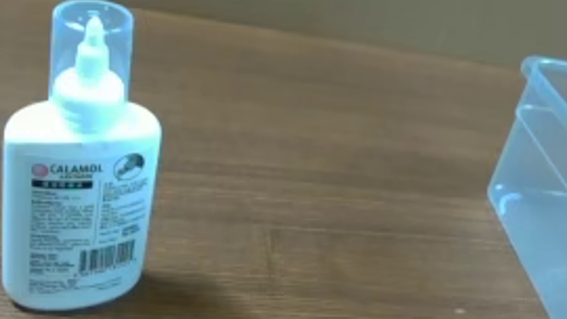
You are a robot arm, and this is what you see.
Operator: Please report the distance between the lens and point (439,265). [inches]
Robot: 15.8 in
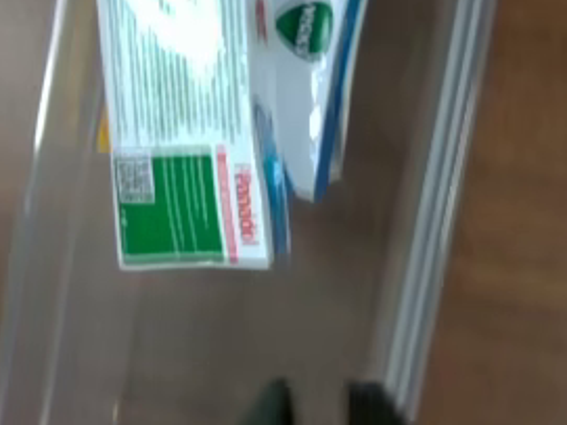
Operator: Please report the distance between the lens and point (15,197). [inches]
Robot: 13.0 in
